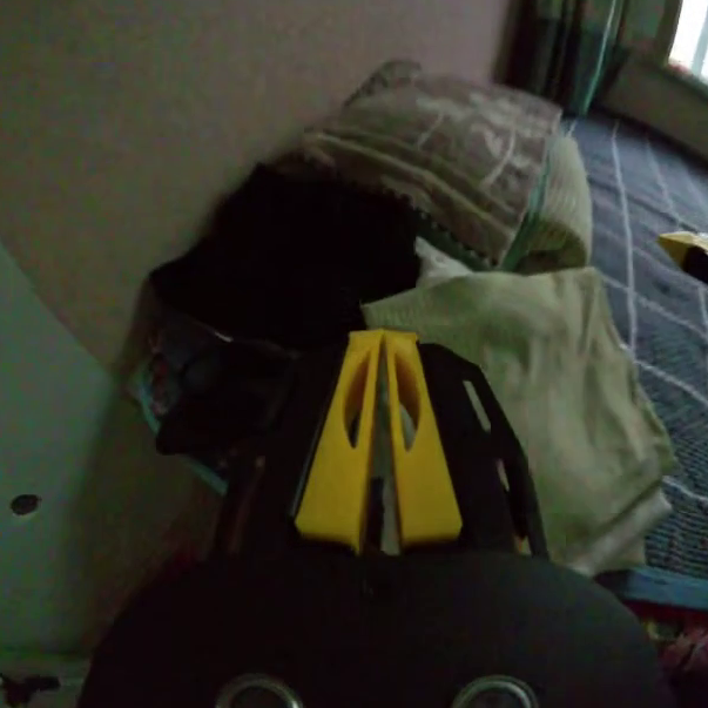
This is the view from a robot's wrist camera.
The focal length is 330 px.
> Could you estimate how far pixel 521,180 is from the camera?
Roughly 15.9 inches from the viewpoint.
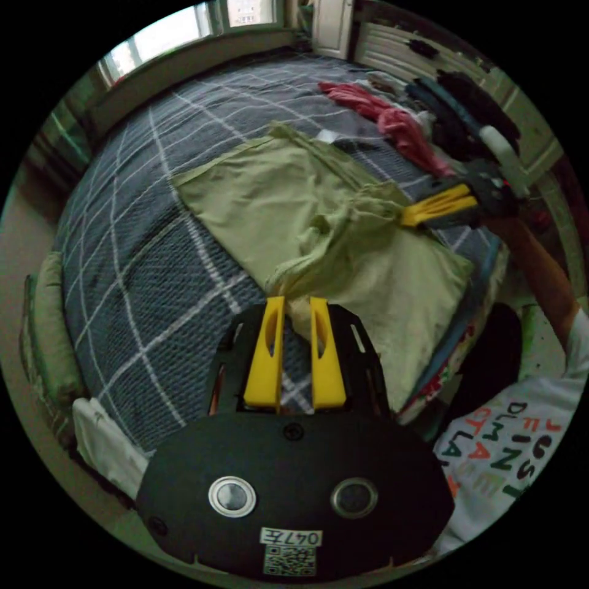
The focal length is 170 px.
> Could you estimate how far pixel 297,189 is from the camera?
Roughly 10.6 inches from the viewpoint.
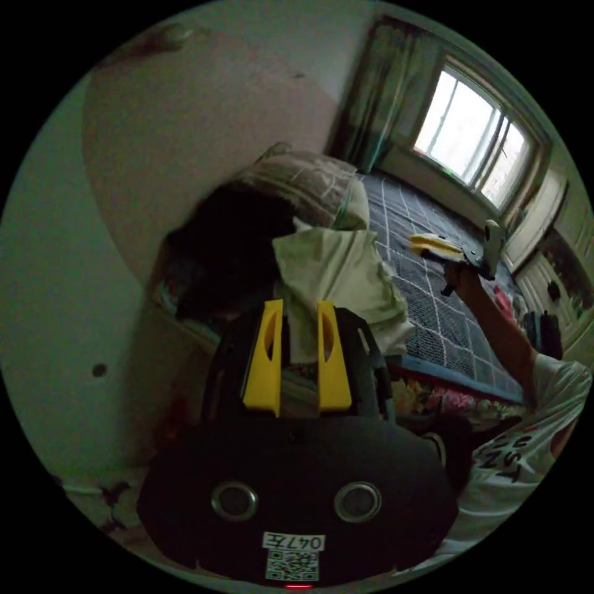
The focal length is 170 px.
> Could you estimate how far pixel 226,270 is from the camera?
Roughly 14.3 inches from the viewpoint.
